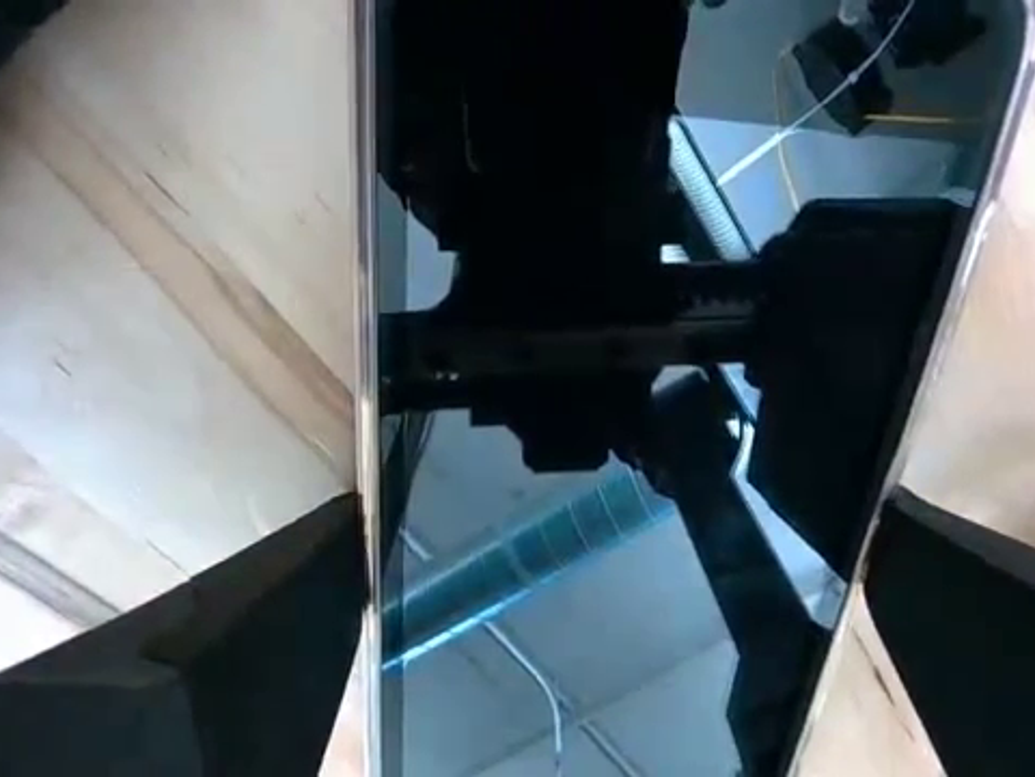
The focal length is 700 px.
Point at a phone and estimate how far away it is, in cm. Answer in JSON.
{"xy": [682, 180], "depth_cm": 7.7}
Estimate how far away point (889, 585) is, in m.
0.09
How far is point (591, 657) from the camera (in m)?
0.11
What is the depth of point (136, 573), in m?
0.10
